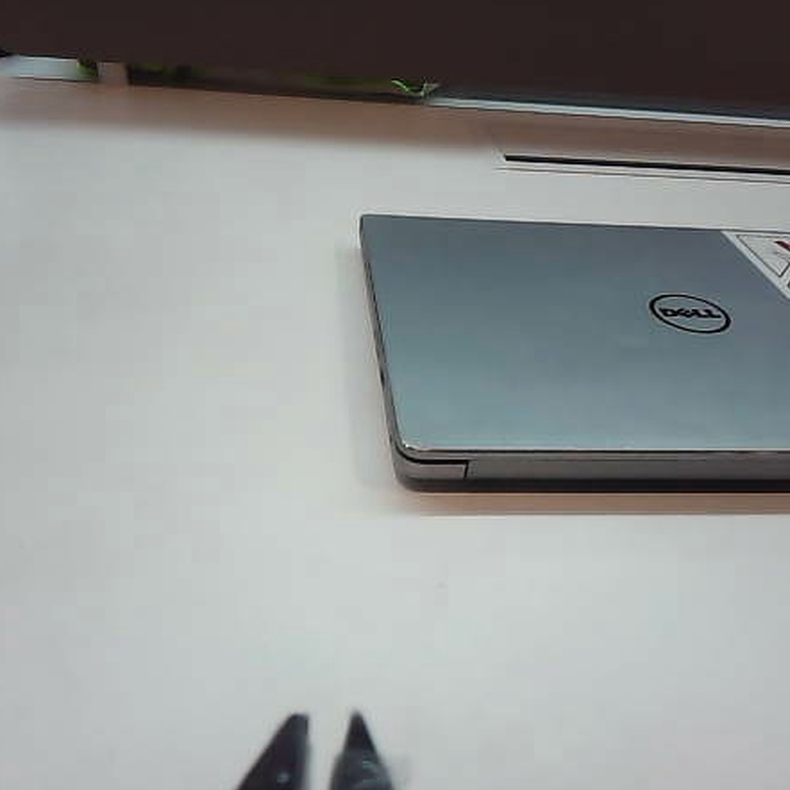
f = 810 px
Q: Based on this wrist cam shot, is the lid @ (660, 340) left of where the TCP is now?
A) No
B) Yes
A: A
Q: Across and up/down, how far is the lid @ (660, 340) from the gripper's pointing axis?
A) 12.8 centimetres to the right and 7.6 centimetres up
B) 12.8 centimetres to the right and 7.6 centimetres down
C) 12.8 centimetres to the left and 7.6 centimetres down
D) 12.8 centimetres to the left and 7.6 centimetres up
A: B
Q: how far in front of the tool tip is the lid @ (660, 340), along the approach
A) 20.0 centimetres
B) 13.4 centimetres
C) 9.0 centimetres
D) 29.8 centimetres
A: D
